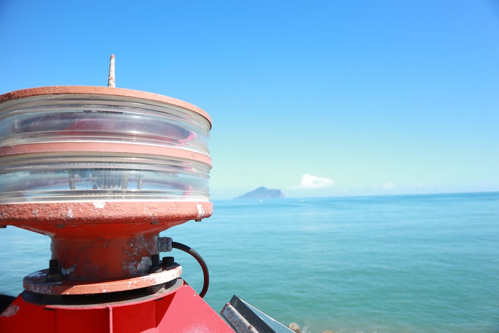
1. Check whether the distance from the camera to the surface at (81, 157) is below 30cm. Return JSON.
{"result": false}
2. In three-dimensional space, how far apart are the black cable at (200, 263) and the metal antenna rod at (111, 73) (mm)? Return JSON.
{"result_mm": 344}
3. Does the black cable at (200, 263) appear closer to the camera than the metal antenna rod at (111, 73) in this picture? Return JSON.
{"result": false}
